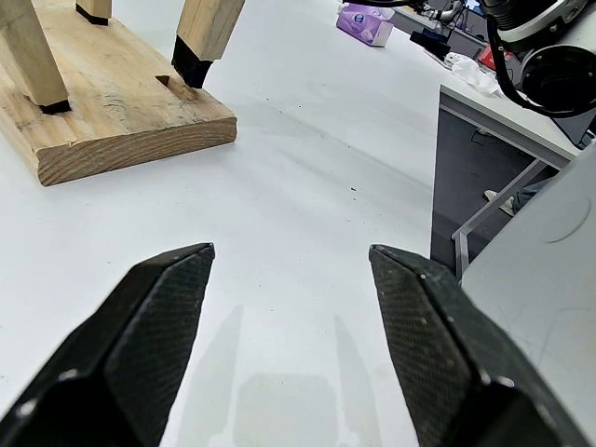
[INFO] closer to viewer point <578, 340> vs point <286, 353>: point <578, 340>
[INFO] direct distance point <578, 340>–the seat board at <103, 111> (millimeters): 249
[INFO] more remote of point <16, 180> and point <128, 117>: point <128, 117>
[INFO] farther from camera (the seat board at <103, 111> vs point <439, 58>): point <439, 58>
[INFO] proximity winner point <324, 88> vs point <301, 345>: point <301, 345>
